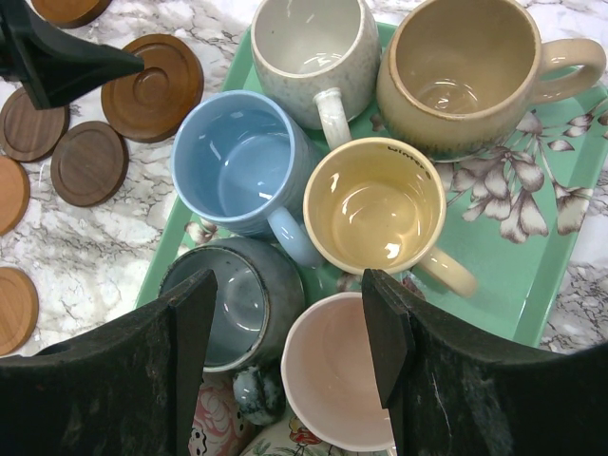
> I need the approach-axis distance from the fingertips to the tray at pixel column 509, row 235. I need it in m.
Roughly 0.095 m
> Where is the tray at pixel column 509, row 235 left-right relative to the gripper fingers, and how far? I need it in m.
0.165 m right
